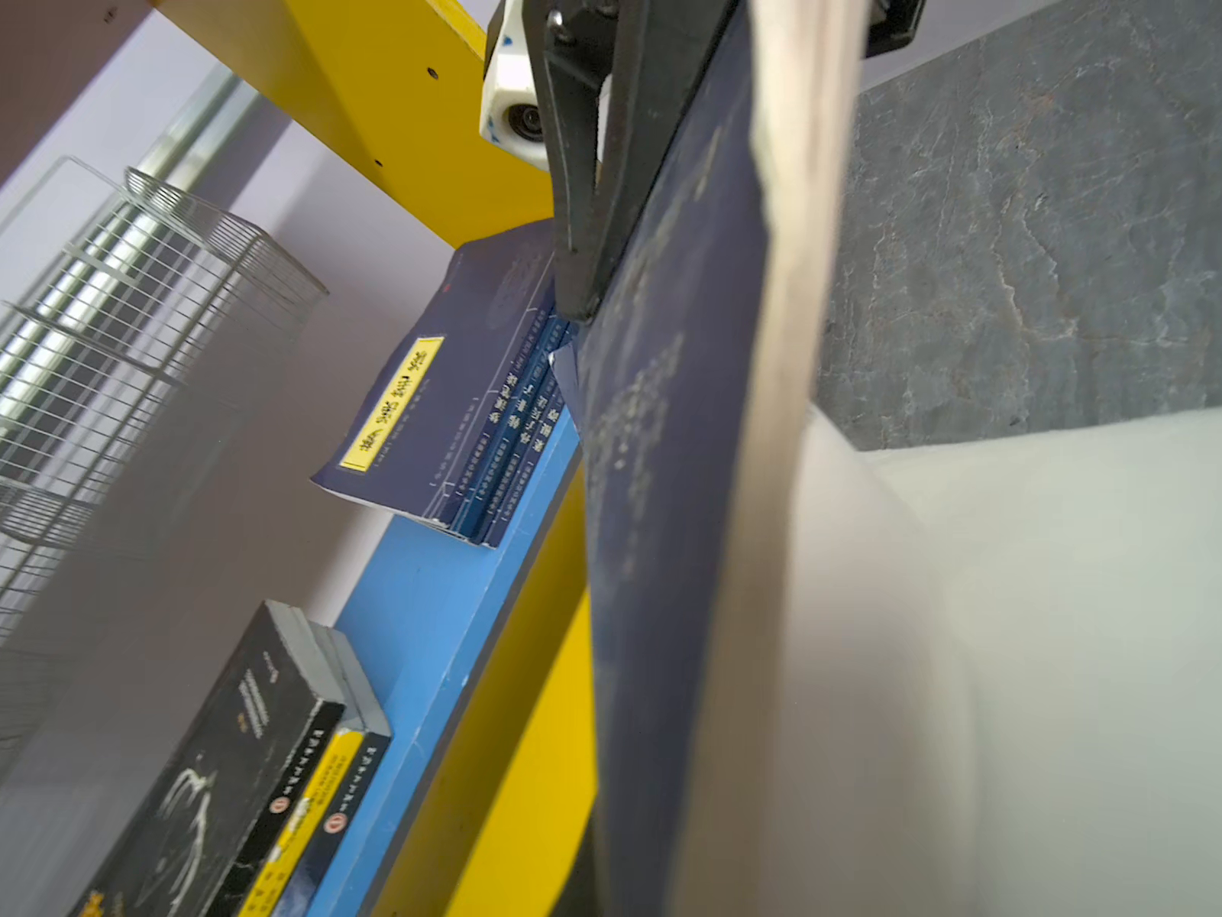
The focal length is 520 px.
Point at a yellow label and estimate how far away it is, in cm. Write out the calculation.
Location: (411, 371)
Edges: (352, 469), (431, 337)
Span in the image = sqrt((431 - 352)^2 + (469 - 337)^2) = 154 px
Actual span: about 9.1 cm
Distance = focal length * actual span / span in the image = 520 * 9.1 / 154 = 30.7 cm
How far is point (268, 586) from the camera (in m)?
0.504
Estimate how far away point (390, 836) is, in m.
0.072
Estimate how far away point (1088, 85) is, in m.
0.321
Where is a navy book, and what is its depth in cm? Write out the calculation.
Location: (421, 434)
Edges: (379, 506), (527, 225)
Span in the image = sqrt((527 - 379)^2 + (506 - 225)^2) = 318 px
Actual span: about 18.4 cm
Distance = focal length * actual span / span in the image = 520 * 18.4 / 318 = 30.1 cm
